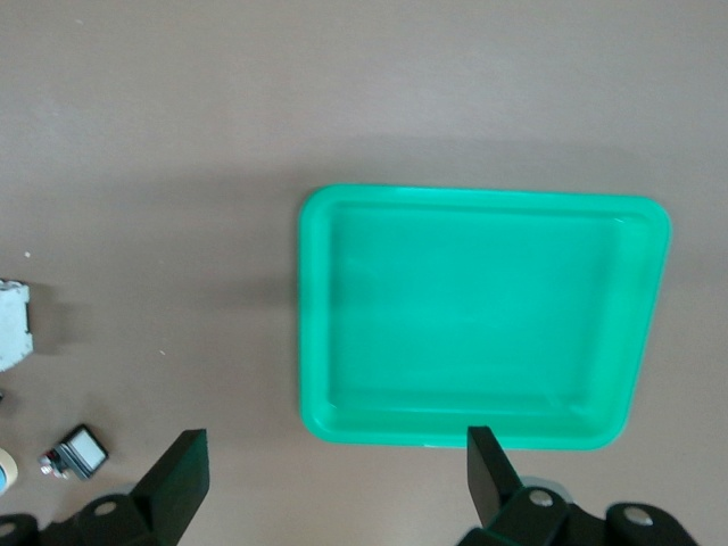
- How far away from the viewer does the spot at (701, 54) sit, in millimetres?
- Close to 373mm.
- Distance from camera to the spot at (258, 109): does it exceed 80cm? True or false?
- false
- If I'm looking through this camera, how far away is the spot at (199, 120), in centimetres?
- 39.0cm.
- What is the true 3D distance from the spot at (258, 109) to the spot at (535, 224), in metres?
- Best guess: 0.274m.
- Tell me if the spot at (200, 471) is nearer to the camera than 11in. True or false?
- true
